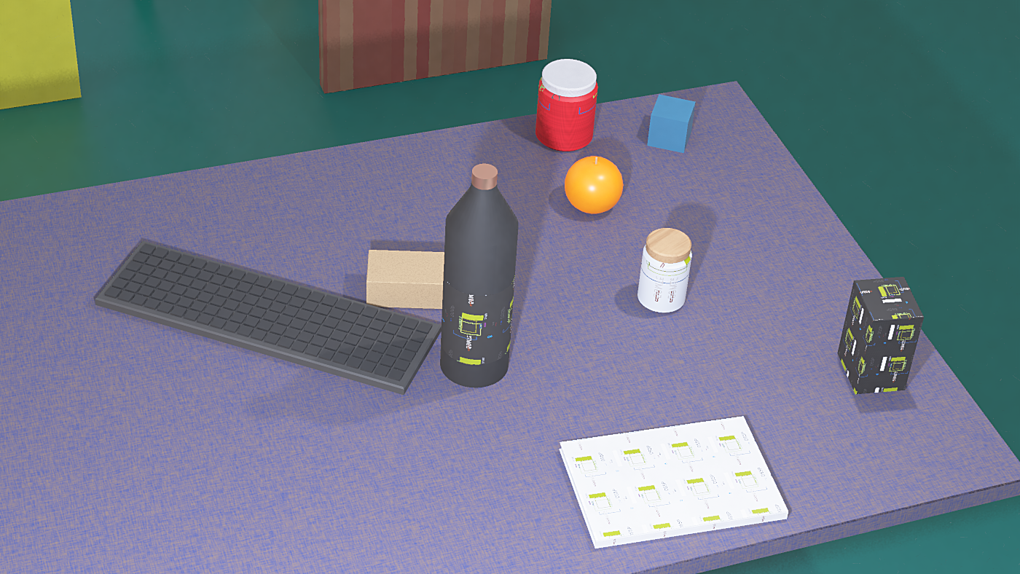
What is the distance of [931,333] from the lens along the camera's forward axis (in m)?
3.62

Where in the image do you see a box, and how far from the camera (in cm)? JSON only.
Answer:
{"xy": [879, 335], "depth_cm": 235.7}

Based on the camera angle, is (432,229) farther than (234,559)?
Yes

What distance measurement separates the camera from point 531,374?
241.9 centimetres

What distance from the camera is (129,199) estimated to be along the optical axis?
264.3 centimetres

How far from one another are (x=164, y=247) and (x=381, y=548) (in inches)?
23.57

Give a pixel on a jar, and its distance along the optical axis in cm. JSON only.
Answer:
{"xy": [664, 270], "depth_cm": 246.6}

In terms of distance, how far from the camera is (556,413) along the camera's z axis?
236.8 centimetres

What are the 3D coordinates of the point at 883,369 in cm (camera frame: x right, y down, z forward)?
(47.3, 10.5, 240.0)

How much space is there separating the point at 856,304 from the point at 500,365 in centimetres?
45.6

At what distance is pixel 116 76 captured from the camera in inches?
162.16

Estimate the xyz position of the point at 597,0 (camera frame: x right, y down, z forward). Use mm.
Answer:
(206, -674, 4453)

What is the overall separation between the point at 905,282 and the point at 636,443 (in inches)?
15.96

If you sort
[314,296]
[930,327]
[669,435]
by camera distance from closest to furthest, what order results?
1. [669,435]
2. [314,296]
3. [930,327]

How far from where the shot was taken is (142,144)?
394.1 cm

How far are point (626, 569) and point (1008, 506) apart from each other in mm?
1331

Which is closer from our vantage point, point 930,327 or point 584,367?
point 584,367

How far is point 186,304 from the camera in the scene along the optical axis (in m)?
2.46

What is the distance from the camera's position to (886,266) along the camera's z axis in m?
3.77
